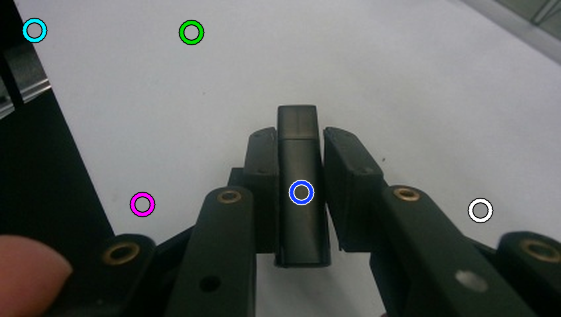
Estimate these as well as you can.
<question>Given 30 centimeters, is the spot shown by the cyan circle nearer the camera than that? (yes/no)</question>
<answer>yes</answer>
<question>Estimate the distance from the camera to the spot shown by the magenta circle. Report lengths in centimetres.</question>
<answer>13.1</answer>
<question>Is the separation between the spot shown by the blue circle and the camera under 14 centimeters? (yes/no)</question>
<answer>yes</answer>
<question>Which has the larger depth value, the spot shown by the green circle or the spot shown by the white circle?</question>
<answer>spot shown by the green circle</answer>
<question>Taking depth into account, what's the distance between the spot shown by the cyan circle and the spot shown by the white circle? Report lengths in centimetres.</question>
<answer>27.4</answer>
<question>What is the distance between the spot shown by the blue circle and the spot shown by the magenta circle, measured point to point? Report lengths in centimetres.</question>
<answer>7.7</answer>
